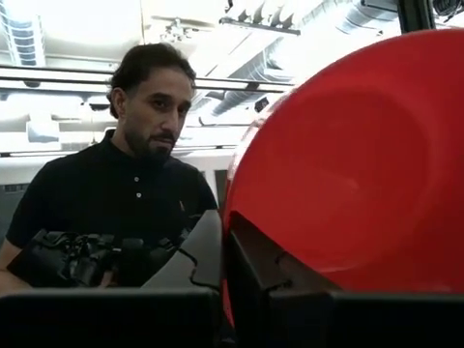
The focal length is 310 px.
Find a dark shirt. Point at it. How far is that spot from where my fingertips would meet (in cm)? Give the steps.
Where the fingertips would meet: pixel (226, 226), depth ≈ 10.9 cm
Dark shirt: pixel (98, 192), depth ≈ 72.1 cm
Ahead = object depth − fingertip depth = 72.1 − 10.9 = 61.2 cm
Right of the fingertips ≈ -23.6 cm
Down from the fingertips ≈ 2.7 cm
Straight-line distance = √(ahead² + right² + down²) = √(61.2² + (-23.6)² + 2.7²) = 65.6 cm
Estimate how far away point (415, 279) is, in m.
0.136
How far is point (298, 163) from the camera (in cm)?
13.8
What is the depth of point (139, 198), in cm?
74.3
